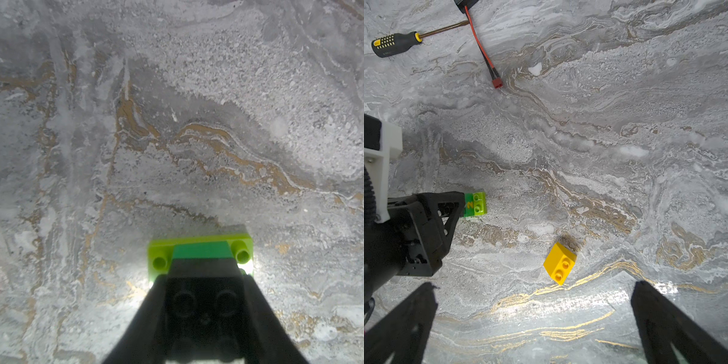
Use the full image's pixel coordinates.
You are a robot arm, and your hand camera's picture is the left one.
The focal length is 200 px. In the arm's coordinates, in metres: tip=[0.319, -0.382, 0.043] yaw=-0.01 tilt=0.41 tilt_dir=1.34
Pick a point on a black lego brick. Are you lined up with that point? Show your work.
Black lego brick: pixel (204, 303)
Where the gripper would land: (205, 287)
Gap right in the picture ≈ -0.002 m
Gap up in the picture ≈ 0.003 m
Picture right, in the arm's axes = (cos(yaw), sin(yaw)) = (cos(-0.01), sin(-0.01)) = (1.000, -0.010)
Picture up, in the arm's axes = (-sin(yaw), cos(yaw)) = (0.010, 1.000)
Move = gap right · picture right + gap up · picture up = -0.002 · (1.000, -0.010) + 0.003 · (0.010, 1.000) = (-0.002, 0.003) m
Goal = tip + move = (0.319, -0.382) + (-0.002, 0.003) = (0.317, -0.379) m
Length of the move = √((-0.002)² + 0.003²) = 0.004 m
Lined up (within 0.02 m)? 0.004 < 0.02, so yes
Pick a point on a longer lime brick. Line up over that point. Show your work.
Longer lime brick: pixel (243, 248)
Where the gripper would land: (205, 287)
Gap right in the picture ≈ 0.024 m
Gap up in the picture ≈ 0.008 m
Picture right, in the arm's axes = (cos(yaw), sin(yaw)) = (cos(-0.01), sin(-0.01)) = (1.000, -0.010)
Picture up, in the arm's axes = (-sin(yaw), cos(yaw)) = (0.010, 1.000)
Move = gap right · picture right + gap up · picture up = 0.024 · (1.000, -0.010) + 0.008 · (0.010, 1.000) = (0.024, 0.008) m
Goal = tip + move = (0.319, -0.382) + (0.024, 0.008) = (0.343, -0.374) m
Length of the move = √(0.024² + 0.008²) = 0.025 m
Already lined up (within 0.02 m)? 0.025 ≥ 0.02, so no
